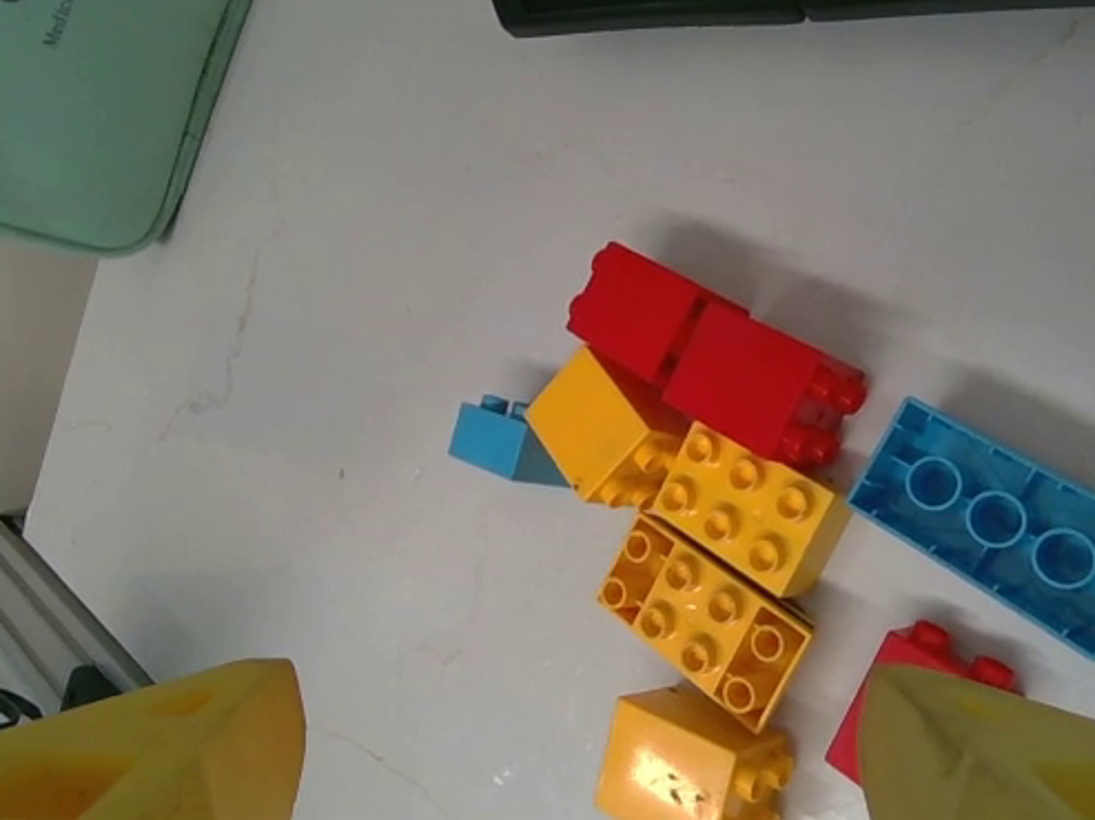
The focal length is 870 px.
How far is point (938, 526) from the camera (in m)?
0.211
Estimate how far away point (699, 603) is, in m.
0.245
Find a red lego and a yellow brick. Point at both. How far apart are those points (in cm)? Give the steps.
Red lego: at (635, 311), depth ≈ 26.0 cm
Yellow brick: at (743, 506), depth ≈ 24.1 cm
Difference across the image ≈ 6.3 cm
Depth difference = 26.0 − 24.1 = 1.9 cm
Straight-line distance = √(difference across the image² + depth difference²) = √(6.3² + 1.9²) = 6.6 cm
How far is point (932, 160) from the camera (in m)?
0.243
